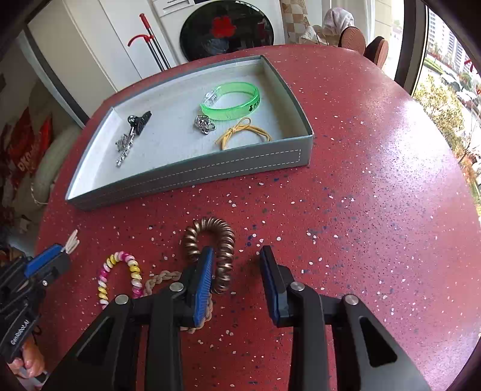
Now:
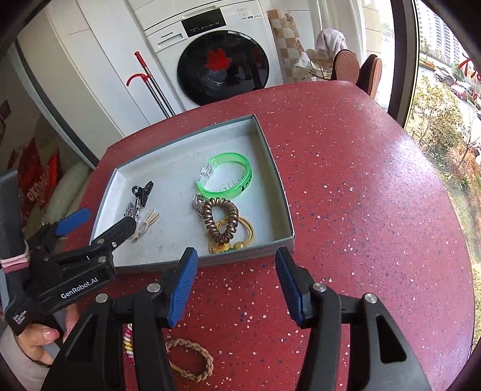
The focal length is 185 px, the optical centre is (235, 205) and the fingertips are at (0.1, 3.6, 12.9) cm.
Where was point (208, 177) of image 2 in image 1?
[212, 102]
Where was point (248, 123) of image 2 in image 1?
[256, 63]
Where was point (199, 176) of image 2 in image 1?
[203, 99]
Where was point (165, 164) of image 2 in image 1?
[165, 100]
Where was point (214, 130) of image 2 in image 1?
[220, 67]
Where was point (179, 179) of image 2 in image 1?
[180, 108]
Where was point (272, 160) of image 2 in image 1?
[283, 82]
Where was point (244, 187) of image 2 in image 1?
[252, 107]
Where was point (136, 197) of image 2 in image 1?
[131, 126]
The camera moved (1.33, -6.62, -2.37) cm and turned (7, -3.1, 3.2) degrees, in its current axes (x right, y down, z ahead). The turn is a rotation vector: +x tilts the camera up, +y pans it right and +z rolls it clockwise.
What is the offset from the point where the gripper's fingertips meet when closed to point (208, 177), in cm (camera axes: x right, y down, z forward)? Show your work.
Same point in image 1: (212, 102)
Lens distortion: too large to triangulate
Depth by eye ≈ 25.2 cm
Right of the camera = (x − centre x) × depth ÷ focal length = (208 − 235) × 25.2 ÷ 185 = -3.7 cm
Down from the camera = (y − centre y) × depth ÷ focal length = (177 − 205) × 25.2 ÷ 185 = -3.8 cm
Offset = (right, down, depth) − fingertips = (-3.7, -3.8, 25.2) − (0.1, 3.6, 12.9) = (-3.8, -7.4, 12.3) cm
Between the fingers? no
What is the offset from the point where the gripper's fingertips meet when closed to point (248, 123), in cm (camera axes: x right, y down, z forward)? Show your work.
Same point in image 1: (256, 63)
Lens distortion: too large to triangulate
Depth by eye ≈ 27.5 cm
Right of the camera ≈ 2.1 cm
Down from the camera ≈ -13.1 cm
Offset = (right, down, depth) − fingertips = (2.1, -13.1, 27.5) − (0.1, 3.6, 12.9) = (2.0, -16.7, 14.6) cm
Between the fingers? no
